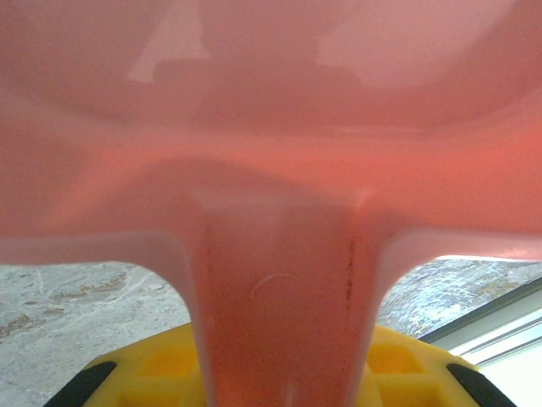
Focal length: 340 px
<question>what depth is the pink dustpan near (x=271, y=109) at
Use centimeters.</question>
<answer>6.9</answer>
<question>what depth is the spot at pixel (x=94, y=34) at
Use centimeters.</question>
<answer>6.7</answer>
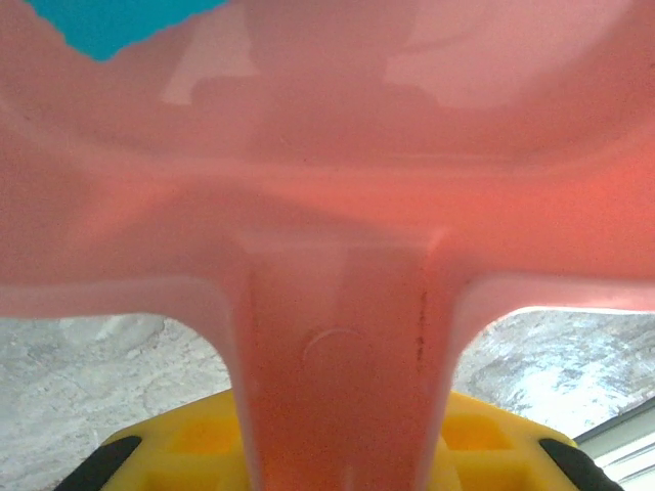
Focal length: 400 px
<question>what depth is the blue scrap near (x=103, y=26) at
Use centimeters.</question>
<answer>6.3</answer>
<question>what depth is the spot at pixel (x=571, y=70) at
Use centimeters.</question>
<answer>6.6</answer>
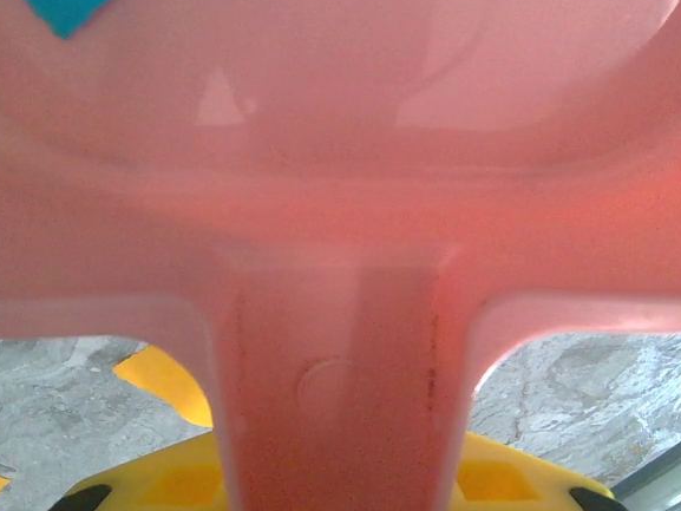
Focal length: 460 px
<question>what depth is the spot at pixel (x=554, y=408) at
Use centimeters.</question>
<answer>16.7</answer>
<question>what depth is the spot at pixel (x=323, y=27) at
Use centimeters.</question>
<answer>6.6</answer>
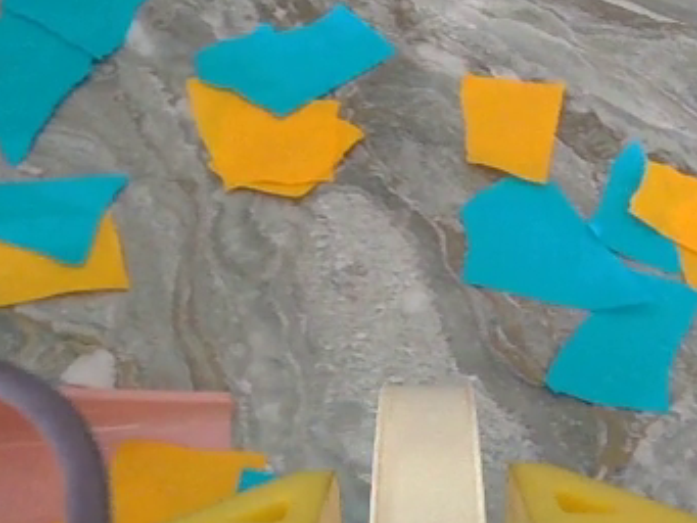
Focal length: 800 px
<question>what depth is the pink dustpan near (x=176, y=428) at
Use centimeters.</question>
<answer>30.3</answer>
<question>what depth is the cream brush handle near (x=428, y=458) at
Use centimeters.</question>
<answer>10.4</answer>
